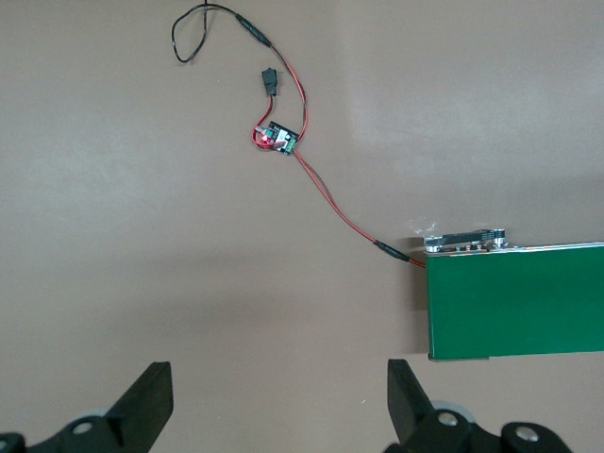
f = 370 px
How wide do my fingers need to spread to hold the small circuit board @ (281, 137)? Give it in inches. 1.4 in
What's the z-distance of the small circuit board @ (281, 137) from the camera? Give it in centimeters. 55.5 cm
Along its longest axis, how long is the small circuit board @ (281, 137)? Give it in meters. 0.050 m
